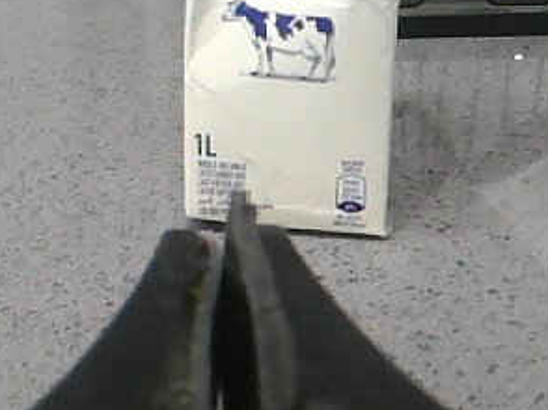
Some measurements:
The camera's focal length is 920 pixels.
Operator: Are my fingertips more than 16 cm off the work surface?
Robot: No
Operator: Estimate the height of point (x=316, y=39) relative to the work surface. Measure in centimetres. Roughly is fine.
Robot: 8 cm
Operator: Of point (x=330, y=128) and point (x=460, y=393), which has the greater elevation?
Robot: Point (x=330, y=128)
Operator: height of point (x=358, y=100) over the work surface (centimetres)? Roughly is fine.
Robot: 6 cm
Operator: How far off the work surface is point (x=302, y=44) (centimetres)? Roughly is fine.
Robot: 8 cm
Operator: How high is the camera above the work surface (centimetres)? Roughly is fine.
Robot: 17 cm
